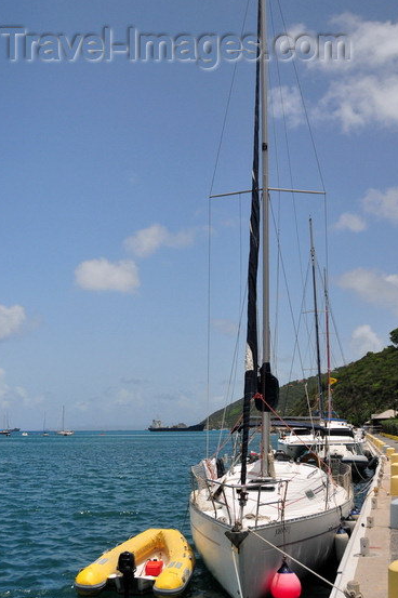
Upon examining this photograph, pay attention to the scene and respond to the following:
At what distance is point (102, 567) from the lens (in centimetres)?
1402

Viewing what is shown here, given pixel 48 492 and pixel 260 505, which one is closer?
pixel 260 505

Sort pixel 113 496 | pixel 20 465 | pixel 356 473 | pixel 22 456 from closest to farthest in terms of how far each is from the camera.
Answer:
pixel 113 496
pixel 356 473
pixel 20 465
pixel 22 456

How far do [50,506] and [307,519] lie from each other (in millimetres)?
17600

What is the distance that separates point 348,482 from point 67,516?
1221 cm

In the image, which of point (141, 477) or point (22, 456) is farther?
point (22, 456)

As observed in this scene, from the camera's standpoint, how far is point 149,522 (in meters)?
22.5

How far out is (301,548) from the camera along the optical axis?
1334cm

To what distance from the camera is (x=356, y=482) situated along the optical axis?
36310 millimetres

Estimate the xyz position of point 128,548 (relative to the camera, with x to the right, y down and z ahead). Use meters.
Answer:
(-1.80, 6.36, 14.88)

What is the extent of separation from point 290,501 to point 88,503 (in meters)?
16.3

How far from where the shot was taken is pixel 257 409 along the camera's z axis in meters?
16.2

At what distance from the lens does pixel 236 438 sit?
65.9 ft

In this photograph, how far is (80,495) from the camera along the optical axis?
3151 centimetres

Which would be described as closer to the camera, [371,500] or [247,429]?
[247,429]

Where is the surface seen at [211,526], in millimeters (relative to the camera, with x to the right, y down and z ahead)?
(271, 4980, 12854)

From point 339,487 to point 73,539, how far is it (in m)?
9.13

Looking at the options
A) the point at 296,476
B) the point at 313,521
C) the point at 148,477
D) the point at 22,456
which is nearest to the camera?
the point at 313,521

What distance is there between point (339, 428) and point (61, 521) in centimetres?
2396

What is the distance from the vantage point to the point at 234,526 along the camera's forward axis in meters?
11.7

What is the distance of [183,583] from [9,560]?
6735 mm

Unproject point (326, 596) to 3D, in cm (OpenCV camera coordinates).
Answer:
(298, 699, 1380)

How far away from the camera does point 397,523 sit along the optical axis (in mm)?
14891
